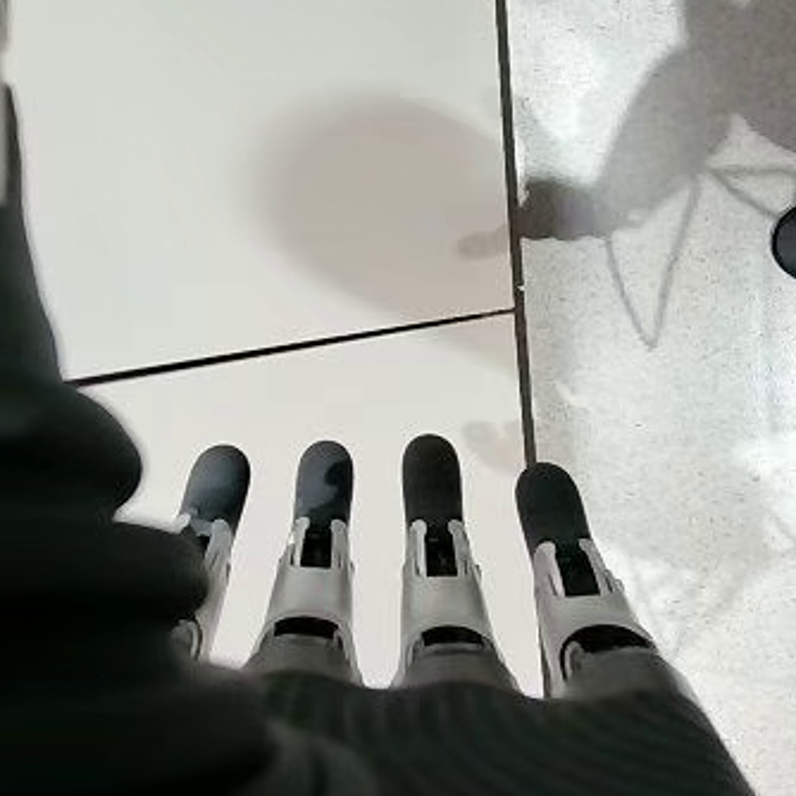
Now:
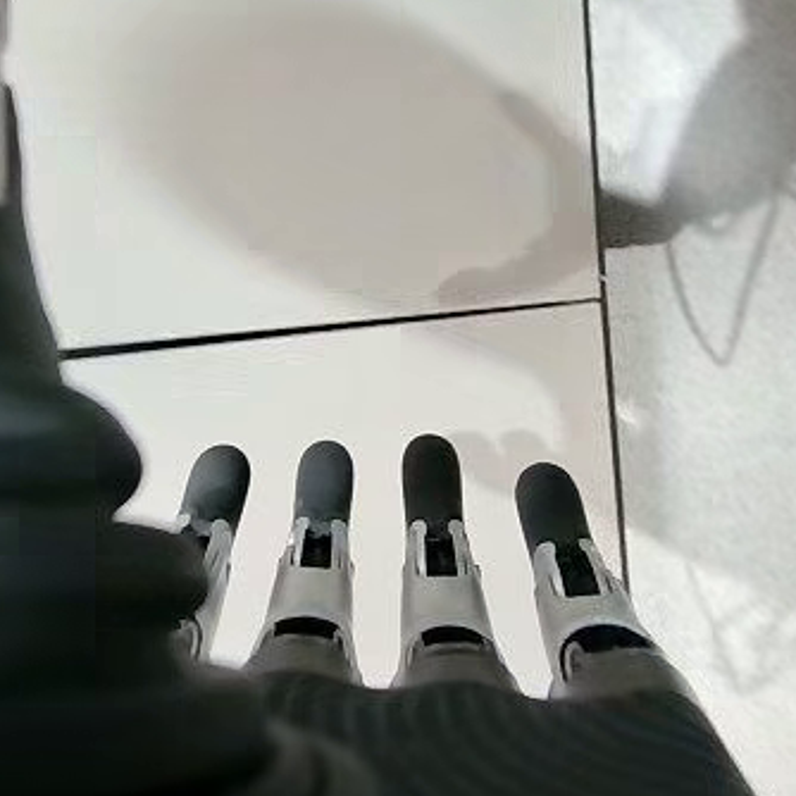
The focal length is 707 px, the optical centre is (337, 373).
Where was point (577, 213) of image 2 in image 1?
[495, 225]
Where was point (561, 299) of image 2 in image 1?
[485, 310]
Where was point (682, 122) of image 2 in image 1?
[593, 139]
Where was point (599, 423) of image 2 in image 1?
[516, 426]
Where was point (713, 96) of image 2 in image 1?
[621, 115]
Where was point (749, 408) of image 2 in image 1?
[653, 410]
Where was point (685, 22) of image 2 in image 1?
[595, 44]
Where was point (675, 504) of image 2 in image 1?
[587, 500]
